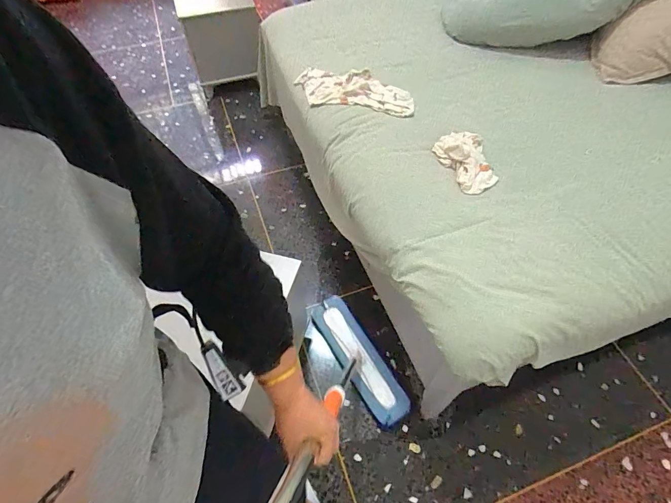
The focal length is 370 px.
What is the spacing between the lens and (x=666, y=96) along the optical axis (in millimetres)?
1170

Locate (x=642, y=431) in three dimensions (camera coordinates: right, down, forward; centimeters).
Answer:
(90.1, 52.8, 107.9)

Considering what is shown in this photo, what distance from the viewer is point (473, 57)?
4.304ft

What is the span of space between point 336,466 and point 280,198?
1030 mm

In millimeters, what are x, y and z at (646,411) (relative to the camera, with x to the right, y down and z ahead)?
(935, 480, 1105)

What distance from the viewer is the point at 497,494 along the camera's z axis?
1004 mm

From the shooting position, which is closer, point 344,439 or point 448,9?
point 344,439

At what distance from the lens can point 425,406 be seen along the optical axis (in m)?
1.119

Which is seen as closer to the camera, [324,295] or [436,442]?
[436,442]

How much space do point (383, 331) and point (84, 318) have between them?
112.1 centimetres

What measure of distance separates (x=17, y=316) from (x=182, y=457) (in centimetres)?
28.1

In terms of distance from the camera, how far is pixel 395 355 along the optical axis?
120.4 cm

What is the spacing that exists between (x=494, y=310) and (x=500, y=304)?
0.066 ft

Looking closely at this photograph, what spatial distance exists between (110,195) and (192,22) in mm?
2090

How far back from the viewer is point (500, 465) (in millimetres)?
1041

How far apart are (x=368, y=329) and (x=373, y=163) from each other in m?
0.558

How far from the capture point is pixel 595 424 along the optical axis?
43.45 inches

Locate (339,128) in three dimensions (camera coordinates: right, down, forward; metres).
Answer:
(0.012, -0.381, 1.143)

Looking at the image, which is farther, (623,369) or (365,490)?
(623,369)

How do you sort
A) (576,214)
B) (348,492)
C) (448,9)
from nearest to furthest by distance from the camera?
(576,214) → (348,492) → (448,9)

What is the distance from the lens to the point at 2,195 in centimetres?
15.4

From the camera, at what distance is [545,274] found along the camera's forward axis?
80.6 centimetres

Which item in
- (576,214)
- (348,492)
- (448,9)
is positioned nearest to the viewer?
(576,214)
